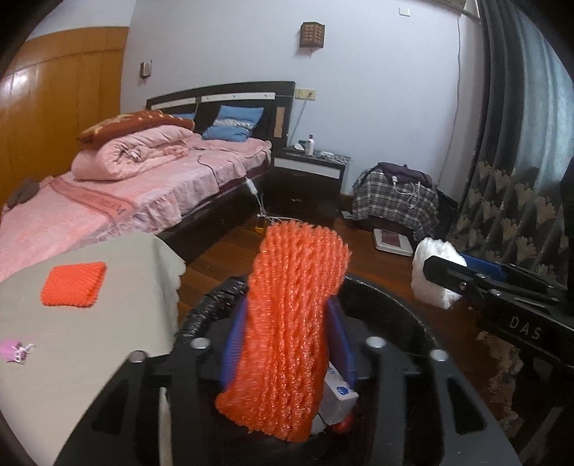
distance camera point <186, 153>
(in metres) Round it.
1.24 m
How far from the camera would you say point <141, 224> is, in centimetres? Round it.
73 cm
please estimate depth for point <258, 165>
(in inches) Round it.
58 in
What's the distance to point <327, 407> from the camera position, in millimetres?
231 mm
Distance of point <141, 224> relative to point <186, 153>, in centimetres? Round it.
73 cm
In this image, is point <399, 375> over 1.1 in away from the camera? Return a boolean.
true
